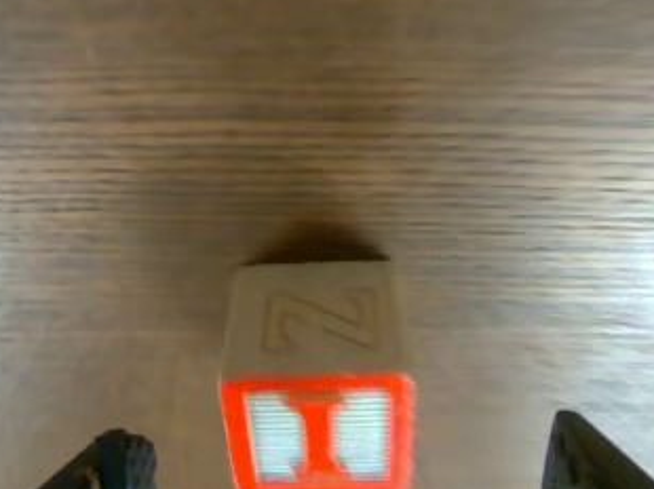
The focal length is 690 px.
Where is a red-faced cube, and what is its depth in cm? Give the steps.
Pixel: (315, 386)
Opposite edges: (221, 385), (407, 379)
Apparent size = √((407 - 221)² + (385 - 379)²) = 186 px
Real size ≈ 2.9 cm
Depth = focal length × real size / apparent size = 690 × 2.9 / 186 = 10.8 cm
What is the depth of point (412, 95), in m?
0.114
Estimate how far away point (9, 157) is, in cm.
12.0
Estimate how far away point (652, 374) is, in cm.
14.7
